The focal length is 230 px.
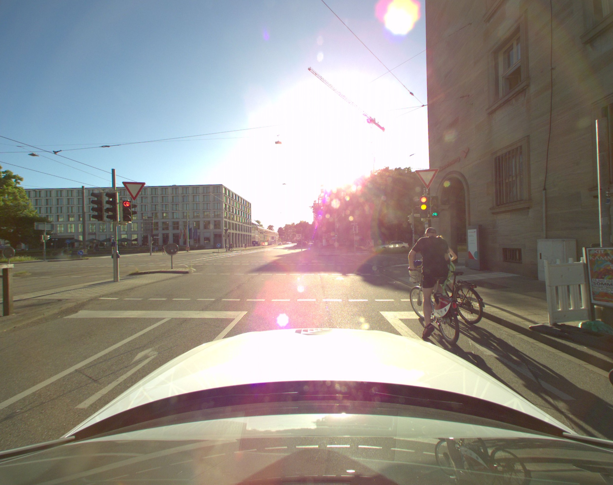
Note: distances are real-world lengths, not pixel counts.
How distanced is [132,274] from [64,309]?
6.77 m

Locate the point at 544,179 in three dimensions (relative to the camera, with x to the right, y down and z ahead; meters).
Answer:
(7.47, -1.94, 7.32)

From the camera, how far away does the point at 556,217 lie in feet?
23.0

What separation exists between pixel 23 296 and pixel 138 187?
15.5 ft

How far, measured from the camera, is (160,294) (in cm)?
697

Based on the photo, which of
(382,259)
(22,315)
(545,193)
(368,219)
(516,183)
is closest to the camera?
(22,315)

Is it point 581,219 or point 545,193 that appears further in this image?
point 545,193

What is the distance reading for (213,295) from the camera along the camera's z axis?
6.82 m

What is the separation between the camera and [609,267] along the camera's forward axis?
344cm

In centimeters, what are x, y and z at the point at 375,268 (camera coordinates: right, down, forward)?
(382, 159, 1356)

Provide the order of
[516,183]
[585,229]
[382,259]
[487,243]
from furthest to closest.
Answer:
[382,259] → [487,243] → [516,183] → [585,229]

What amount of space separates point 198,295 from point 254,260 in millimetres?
13459

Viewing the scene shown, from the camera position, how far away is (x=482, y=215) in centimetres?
1008

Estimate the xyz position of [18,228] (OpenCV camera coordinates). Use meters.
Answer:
(-48.17, -2.09, 37.80)

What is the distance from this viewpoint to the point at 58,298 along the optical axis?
6.43m

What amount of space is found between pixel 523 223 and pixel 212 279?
11905 millimetres

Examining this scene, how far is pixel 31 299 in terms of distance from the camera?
6316 millimetres

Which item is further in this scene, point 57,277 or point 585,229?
point 57,277

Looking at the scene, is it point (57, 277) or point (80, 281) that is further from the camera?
point (57, 277)

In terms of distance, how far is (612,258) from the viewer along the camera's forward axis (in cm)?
342

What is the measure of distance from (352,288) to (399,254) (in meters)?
17.0

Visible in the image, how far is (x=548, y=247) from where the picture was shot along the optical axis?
6928 millimetres

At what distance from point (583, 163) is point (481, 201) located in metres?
3.84
